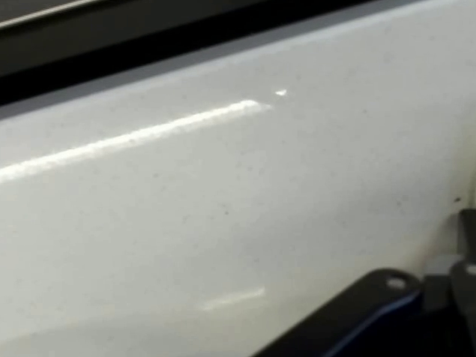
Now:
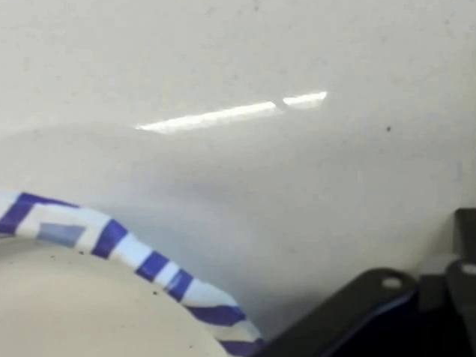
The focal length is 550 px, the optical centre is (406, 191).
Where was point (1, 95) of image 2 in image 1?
out of view
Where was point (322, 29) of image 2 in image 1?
[290, 219]
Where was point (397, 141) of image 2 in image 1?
hidden
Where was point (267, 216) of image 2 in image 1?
out of view
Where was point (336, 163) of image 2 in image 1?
hidden
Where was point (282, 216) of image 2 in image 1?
out of view
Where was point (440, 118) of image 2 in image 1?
hidden
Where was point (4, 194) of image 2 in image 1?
out of view
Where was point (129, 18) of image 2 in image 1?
[110, 232]
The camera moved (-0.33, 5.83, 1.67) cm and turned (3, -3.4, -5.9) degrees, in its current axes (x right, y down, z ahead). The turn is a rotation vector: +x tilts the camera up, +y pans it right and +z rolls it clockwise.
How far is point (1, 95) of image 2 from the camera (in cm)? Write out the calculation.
Match in image 1: out of view, so can't triangulate
Estimated depth: about 15.2 cm
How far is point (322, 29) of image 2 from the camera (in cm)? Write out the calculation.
Match in image 1: (290, 219)
Lens distortion: small
With the camera's turn undone = (290, 219) rotated by (-3, 3.4, 5.9) degrees = (320, 237)
Shift in y = 237 - 29 = 208 px
Pixels from centre = 237 - 191 = 46 px
Depth = (focal length * move down - pixels from centre * move ahead) / shift = (550 * 5.83 - 46 * 1.67) / 208 = (3206.5 - 76.82) / 208 = 3129.68 / 208 = 15.0 cm
